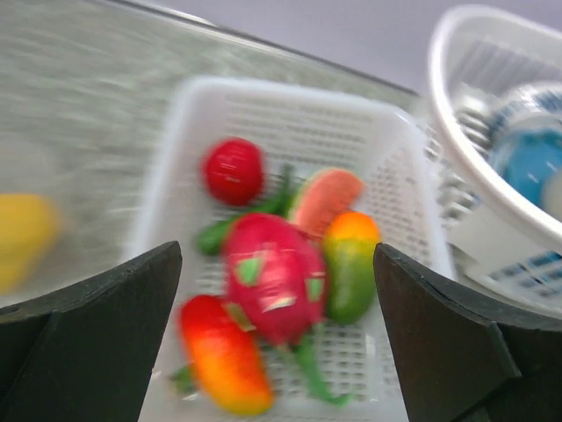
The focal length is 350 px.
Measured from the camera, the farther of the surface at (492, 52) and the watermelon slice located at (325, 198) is the surface at (492, 52).
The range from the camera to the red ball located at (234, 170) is 14 inches.
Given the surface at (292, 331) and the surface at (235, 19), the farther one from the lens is the surface at (235, 19).
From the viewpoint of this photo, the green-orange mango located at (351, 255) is 13 inches away.
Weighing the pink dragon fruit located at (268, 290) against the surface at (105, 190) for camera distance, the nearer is the pink dragon fruit located at (268, 290).
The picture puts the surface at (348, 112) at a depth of 16 inches.
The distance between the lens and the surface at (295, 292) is 11 inches.
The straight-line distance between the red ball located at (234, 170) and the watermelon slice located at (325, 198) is 4 inches.
